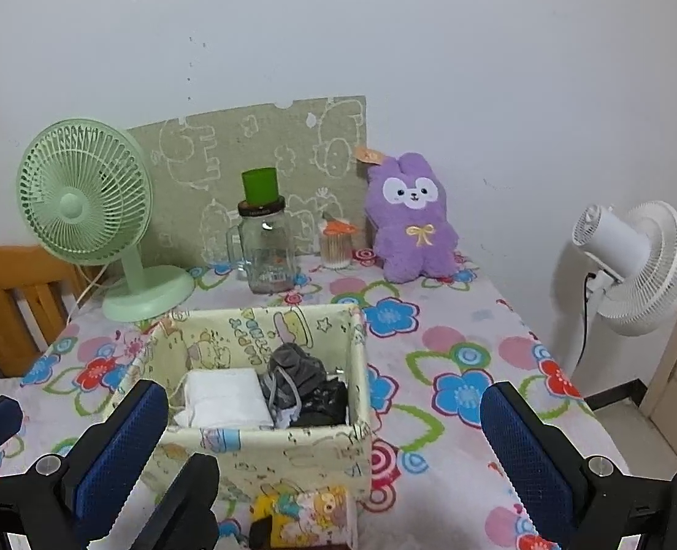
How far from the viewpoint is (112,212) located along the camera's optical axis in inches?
16.46

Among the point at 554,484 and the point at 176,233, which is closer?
the point at 554,484

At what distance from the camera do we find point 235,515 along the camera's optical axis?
0.818 ft

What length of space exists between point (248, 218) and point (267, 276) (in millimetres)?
91

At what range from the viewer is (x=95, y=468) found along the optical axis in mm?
63

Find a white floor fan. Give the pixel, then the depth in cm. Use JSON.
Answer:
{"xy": [633, 268], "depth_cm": 56.6}

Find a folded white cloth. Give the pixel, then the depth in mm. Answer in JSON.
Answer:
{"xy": [229, 397], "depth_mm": 298}

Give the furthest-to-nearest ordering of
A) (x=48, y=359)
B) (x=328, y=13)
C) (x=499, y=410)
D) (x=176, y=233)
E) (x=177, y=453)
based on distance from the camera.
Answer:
(x=176, y=233) > (x=328, y=13) > (x=48, y=359) > (x=177, y=453) > (x=499, y=410)

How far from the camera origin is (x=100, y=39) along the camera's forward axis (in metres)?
0.478

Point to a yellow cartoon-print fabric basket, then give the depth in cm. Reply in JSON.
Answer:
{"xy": [265, 449], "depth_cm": 21.9}

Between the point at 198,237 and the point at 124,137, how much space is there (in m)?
0.295

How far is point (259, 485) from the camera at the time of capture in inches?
9.55

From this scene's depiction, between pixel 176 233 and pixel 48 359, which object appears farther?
pixel 176 233

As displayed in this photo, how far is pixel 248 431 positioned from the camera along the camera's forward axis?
0.217m

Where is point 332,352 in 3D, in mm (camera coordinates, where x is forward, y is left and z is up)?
(361, 6, -75)

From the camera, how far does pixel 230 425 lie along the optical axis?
26.9cm

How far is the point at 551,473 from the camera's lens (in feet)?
0.215

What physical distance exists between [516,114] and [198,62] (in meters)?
0.584

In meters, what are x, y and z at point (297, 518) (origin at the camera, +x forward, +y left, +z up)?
(0.223, 0.027, -0.170)

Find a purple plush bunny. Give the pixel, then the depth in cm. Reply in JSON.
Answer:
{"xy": [413, 225], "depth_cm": 56.3}

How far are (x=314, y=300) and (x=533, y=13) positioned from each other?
679 mm
